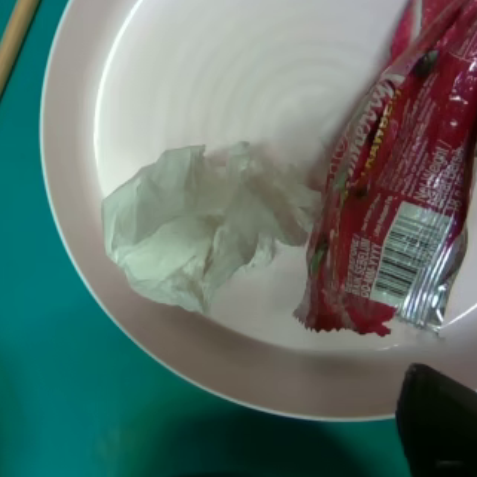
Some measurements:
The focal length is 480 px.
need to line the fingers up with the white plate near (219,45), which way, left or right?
right
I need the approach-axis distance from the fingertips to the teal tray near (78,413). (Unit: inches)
~3 inches
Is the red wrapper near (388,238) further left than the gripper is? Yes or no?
no
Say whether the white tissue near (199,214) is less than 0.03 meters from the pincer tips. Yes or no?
no
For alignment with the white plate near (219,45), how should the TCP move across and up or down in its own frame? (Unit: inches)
right: 1 inch; up: 2 inches
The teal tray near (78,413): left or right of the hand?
left
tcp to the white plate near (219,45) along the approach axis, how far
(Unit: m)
~0.11 meters
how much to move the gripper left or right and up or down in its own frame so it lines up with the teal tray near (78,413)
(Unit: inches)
left: 2 inches, down: 3 inches
